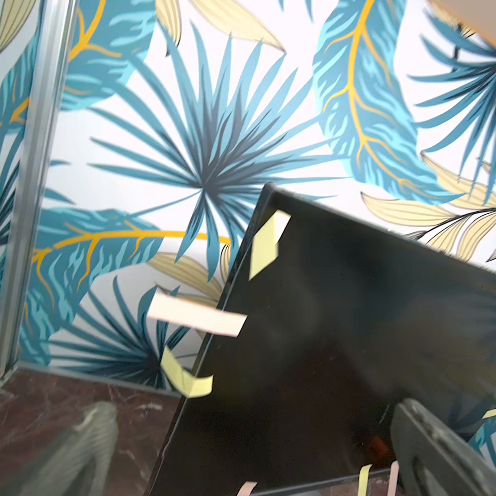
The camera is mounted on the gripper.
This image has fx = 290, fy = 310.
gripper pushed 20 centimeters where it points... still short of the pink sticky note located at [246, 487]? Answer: no
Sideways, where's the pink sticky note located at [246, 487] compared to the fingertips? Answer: 0.8 centimeters left
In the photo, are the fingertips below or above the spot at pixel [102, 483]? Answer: above
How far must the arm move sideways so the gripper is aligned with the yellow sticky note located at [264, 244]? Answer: 0.8 centimeters right
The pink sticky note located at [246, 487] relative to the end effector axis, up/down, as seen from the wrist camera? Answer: 32.0 centimeters down
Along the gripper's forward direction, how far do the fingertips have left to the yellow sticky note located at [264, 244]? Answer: about 13.6 centimeters
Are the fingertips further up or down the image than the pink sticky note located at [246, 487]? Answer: up
